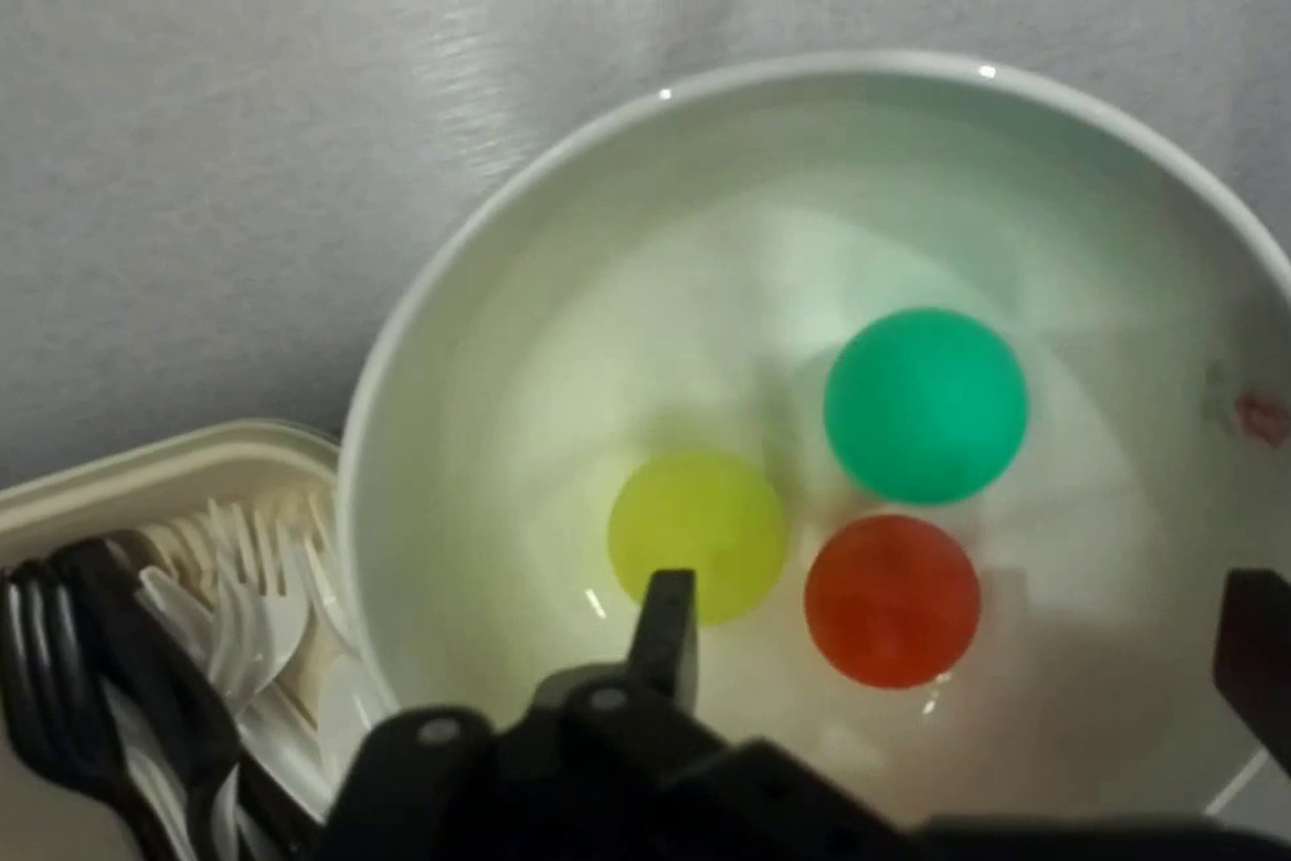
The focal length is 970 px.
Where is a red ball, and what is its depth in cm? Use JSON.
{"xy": [891, 604], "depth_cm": 20.5}
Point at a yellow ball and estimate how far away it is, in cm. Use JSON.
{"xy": [698, 520], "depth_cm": 20.4}
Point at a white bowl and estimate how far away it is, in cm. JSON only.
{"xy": [552, 263], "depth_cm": 17.7}
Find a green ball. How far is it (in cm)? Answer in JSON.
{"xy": [927, 406], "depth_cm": 19.3}
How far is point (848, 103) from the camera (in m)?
0.149
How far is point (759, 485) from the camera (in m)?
0.209
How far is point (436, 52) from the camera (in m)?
0.208
